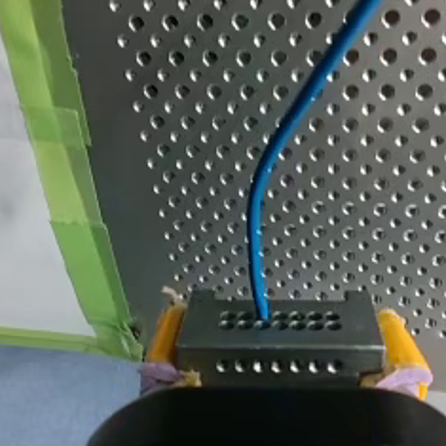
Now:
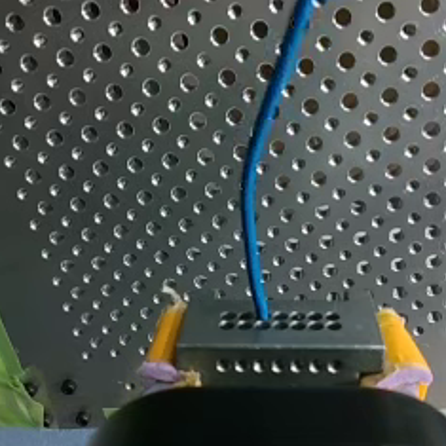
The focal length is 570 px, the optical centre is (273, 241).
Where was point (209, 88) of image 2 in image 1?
[332, 130]
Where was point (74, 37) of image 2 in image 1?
[225, 76]
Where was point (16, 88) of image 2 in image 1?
[167, 108]
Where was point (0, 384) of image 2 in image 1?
[110, 325]
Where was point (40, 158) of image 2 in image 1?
[177, 163]
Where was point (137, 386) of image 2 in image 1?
hidden
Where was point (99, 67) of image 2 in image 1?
[241, 102]
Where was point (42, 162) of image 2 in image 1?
[178, 167]
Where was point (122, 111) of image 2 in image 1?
[253, 138]
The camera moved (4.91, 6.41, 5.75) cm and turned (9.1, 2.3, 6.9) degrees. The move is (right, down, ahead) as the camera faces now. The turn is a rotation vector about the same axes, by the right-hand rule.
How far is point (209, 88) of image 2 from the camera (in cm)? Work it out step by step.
Same point in image 1: (332, 130)
Lens distortion: small
With the camera's turn undone = (332, 130) rotated by (-9.1, -2.3, -6.9) degrees = (300, 217)
Shift in y = 217 − 88 = 129 px
Pixels from centre = 217 − 241 = -24 px
Depth = (focal length × move down − pixels from centre × move ahead) / shift = (570 × 6.41 − (-24) × 5.75) / 129 = (3653.7 − (-138)) / 129 = 3791.7 / 129 = 29.4 cm
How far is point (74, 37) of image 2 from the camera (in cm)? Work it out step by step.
Same point in image 1: (225, 76)
Lens distortion: small
With the camera's turn undone = (225, 76) rotated by (-9.1, -2.3, -6.9) degrees = (190, 178)
Shift in y = 178 − 37 = 141 px
Pixels from centre = 178 − 241 = -63 px
Depth = (focal length × move down − pixels from centre × move ahead) / shift = (570 × 6.41 − (-63) × 5.75) / 141 = (3653.7 − (-362.25)) / 141 = 4015.95 / 141 = 28.5 cm
